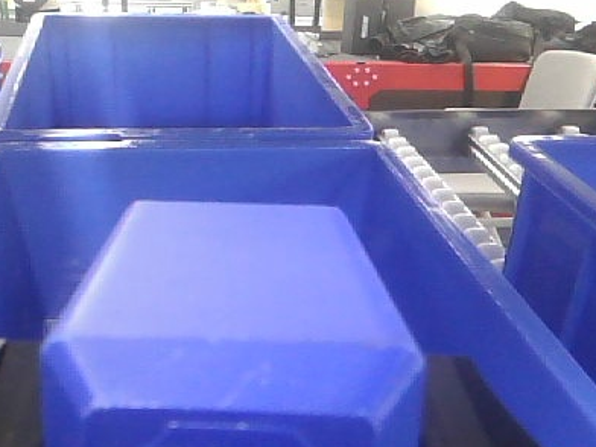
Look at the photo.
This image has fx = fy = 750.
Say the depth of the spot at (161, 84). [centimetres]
Approx. 100.4 cm.

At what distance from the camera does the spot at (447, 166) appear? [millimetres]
Approx. 1179 mm.

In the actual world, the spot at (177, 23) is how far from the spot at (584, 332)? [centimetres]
Approx. 64.6 cm.

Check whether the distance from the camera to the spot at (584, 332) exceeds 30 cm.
Yes.

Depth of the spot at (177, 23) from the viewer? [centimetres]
Approx. 99.1 cm.

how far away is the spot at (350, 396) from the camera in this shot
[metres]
Approx. 0.079 m.

